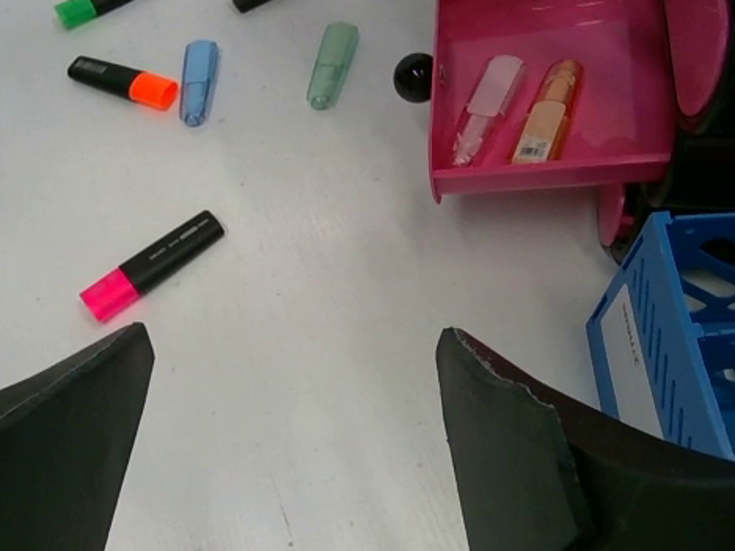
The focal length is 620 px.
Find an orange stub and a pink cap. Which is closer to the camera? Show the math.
Orange stub: at (156, 91), depth ≈ 49.3 cm
Pink cap: at (110, 292), depth ≈ 40.8 cm
Compare the depths: 40.8 < 49.3
Closer: pink cap
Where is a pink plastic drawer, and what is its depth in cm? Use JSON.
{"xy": [572, 10], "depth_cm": 39.2}
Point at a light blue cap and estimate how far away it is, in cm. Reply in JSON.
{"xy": [201, 52], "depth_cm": 50.6}
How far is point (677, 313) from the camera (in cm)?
24.1
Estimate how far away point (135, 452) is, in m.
0.372
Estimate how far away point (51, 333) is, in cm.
41.8
